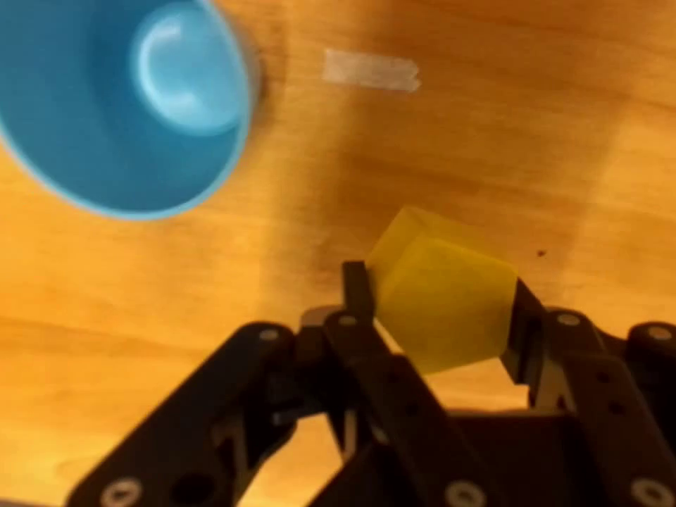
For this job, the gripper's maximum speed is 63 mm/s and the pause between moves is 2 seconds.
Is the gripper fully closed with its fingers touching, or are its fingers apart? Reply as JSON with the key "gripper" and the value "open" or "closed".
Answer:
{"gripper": "open"}
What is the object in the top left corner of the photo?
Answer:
It is a blue cup, seen from above.
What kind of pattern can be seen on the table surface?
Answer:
The table surface has a streaky wood grain pattern.
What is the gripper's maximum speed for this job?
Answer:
The gripper's maximum speed for this job is 63 mm/s.
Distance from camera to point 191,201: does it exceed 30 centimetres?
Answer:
No
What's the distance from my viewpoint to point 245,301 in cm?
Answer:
It's about 28 centimetres away.
